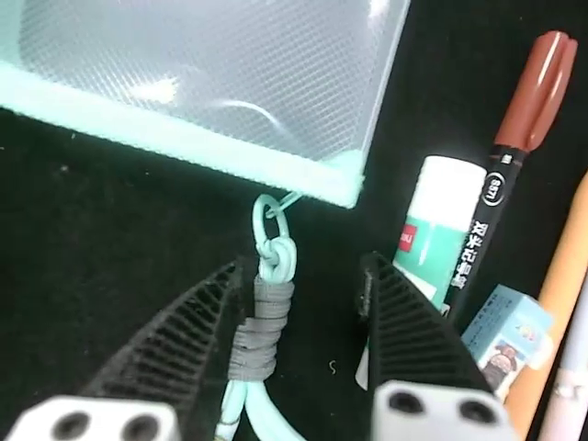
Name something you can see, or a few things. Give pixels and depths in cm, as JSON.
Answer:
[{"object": "brown marker", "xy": [527, 101], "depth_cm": 14.1}, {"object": "small eraser", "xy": [510, 335], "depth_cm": 14.4}, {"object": "glue stick", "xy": [441, 229], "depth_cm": 13.6}]

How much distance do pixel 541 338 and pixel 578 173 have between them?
6.4cm

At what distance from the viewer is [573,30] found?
0.15m

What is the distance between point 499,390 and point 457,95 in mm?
105

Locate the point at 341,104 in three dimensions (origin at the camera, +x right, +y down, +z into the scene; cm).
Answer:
(1.8, -3.9, 14.7)

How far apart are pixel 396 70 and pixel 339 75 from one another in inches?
0.81

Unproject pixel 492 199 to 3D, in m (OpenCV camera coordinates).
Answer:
(0.070, -0.005, 0.145)

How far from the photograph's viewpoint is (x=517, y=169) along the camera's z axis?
0.14 meters

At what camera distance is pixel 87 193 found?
0.466ft

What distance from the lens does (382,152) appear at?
0.15m

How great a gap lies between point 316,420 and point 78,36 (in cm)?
15.8

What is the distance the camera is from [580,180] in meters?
0.16

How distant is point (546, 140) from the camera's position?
155mm

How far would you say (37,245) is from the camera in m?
0.14

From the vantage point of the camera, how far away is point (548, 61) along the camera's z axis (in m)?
0.14
